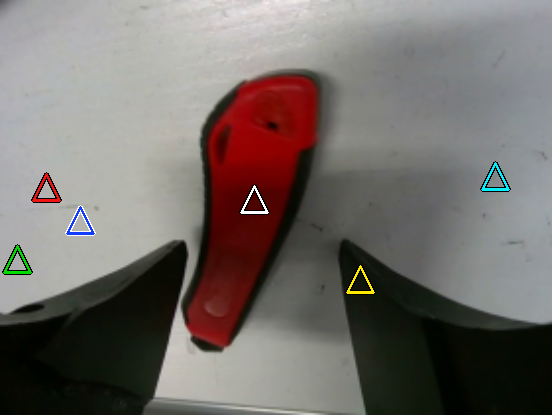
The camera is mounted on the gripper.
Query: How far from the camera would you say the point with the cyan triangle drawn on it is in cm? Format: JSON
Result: {"estimate_cm": 12.2}
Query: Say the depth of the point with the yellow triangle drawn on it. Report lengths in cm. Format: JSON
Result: {"estimate_cm": 11.4}
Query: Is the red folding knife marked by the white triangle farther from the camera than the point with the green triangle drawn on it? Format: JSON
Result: {"estimate": false}
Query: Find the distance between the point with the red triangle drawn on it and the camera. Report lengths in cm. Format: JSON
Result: {"estimate_cm": 15.8}
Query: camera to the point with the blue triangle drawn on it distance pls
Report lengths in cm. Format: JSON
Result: {"estimate_cm": 16.5}
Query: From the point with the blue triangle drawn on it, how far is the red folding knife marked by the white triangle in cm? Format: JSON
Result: {"estimate_cm": 9.9}
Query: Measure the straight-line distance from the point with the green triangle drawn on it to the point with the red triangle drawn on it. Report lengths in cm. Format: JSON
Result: {"estimate_cm": 6.0}
